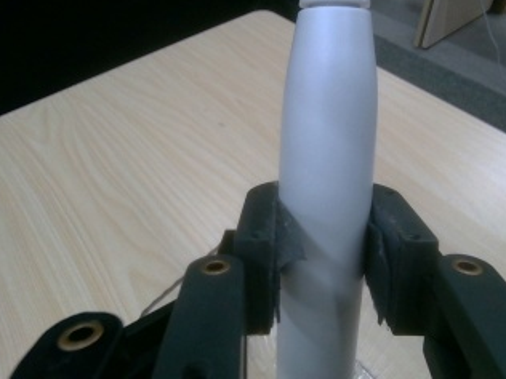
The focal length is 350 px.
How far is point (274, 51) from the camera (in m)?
0.454
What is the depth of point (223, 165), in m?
0.336
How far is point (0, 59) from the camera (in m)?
0.452
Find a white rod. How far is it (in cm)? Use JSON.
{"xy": [332, 85], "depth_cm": 7.9}
